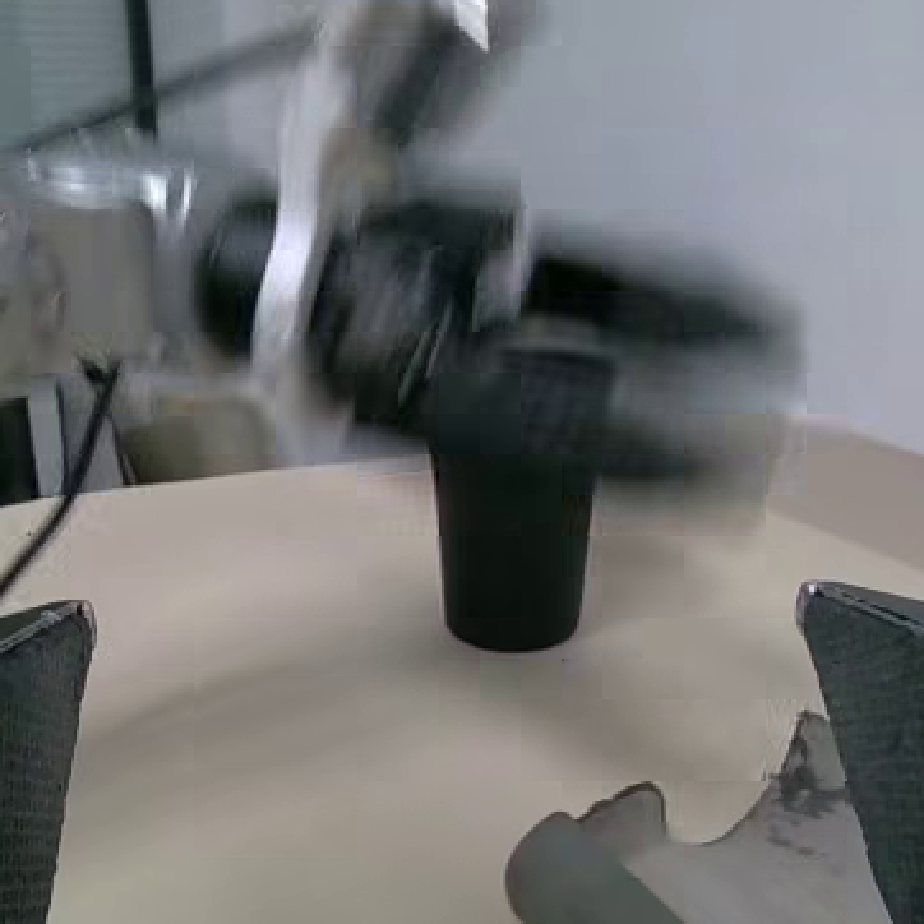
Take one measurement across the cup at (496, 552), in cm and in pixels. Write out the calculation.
Real size ~ 6.5 cm
Opposite edges: (440, 552), (588, 552)
Apparent size = 588 - 440 = 148 px
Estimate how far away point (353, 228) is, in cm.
25.3
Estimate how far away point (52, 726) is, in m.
0.089
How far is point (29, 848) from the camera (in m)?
0.082
